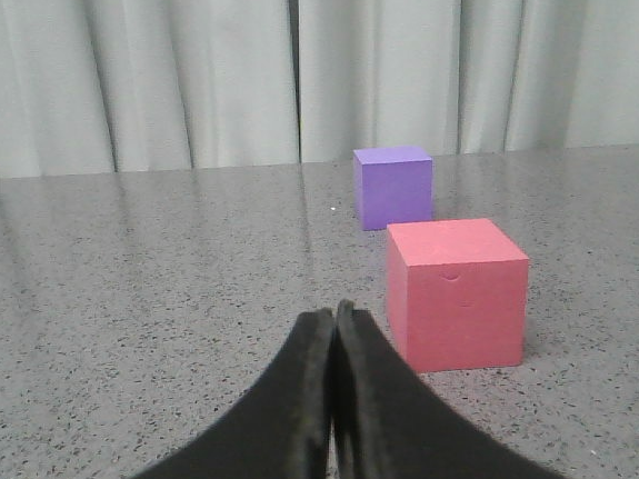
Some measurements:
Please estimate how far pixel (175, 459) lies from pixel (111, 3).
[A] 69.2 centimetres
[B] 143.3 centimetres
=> [A]
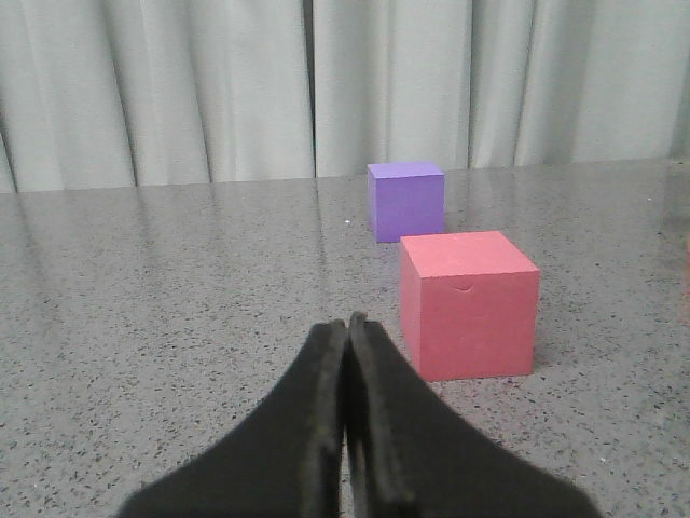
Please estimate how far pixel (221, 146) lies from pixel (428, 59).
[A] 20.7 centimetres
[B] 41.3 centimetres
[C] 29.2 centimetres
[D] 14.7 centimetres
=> [C]
